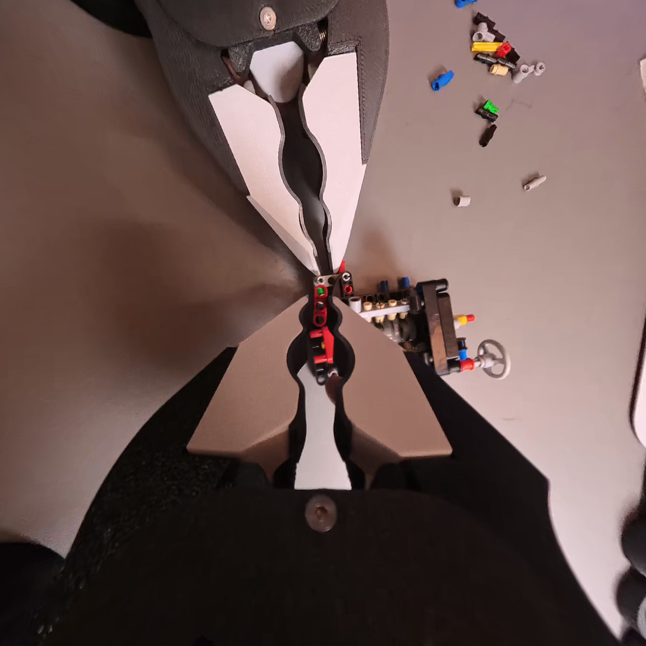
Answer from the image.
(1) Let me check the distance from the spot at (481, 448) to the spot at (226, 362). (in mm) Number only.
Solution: 76
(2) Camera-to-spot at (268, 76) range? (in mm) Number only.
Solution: 126
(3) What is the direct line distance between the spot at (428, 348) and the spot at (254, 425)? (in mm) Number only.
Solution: 121
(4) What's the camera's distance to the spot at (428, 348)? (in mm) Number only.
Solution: 159
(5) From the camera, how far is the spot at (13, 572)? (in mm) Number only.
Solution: 161
